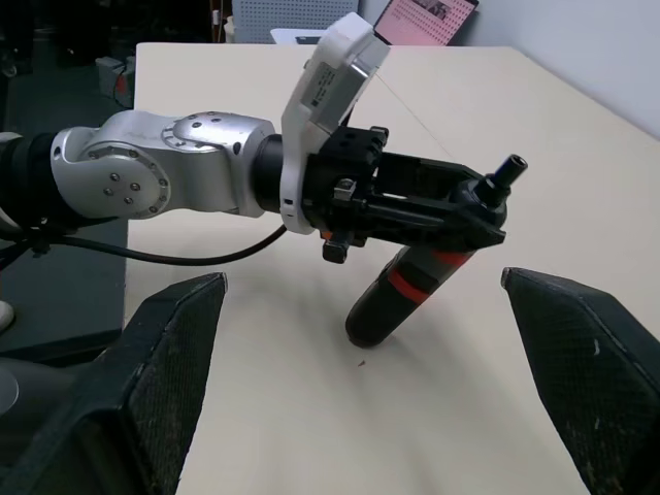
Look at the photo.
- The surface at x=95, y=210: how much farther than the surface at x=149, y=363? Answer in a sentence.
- My estimate is 19.0 cm.
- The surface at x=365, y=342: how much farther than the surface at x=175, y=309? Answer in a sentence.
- My estimate is 21.7 cm.
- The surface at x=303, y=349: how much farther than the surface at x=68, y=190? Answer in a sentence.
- My estimate is 5.2 cm.
